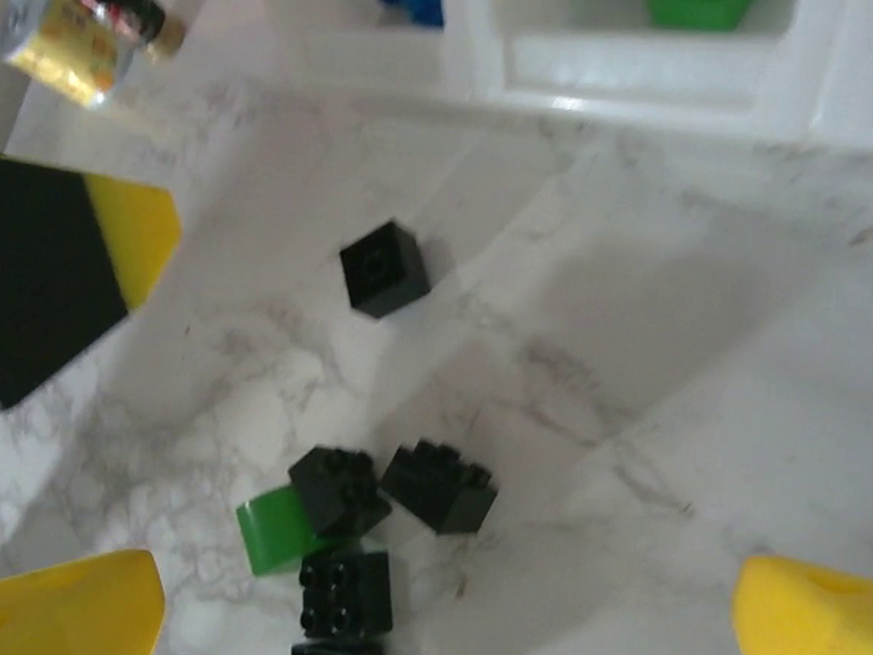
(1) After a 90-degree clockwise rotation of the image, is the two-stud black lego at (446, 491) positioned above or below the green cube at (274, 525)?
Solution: below
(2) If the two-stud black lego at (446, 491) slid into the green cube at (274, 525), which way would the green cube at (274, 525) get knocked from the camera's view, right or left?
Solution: left
